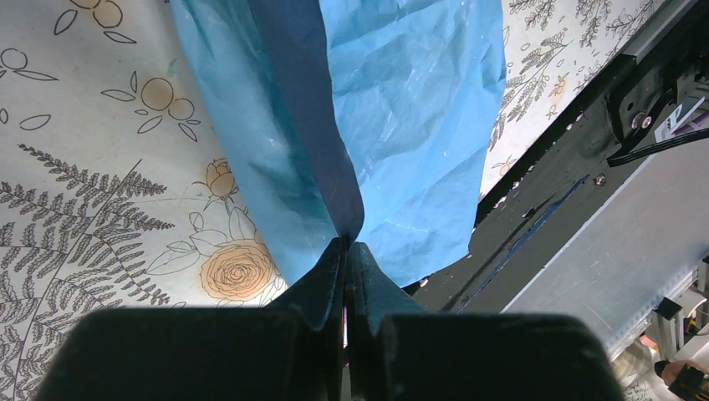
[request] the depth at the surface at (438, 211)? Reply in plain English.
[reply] Close to 179 millimeters.
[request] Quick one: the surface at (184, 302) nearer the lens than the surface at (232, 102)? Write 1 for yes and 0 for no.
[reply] 0
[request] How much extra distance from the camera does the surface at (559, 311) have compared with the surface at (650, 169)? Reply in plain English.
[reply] The surface at (559, 311) is farther by 63 millimeters.
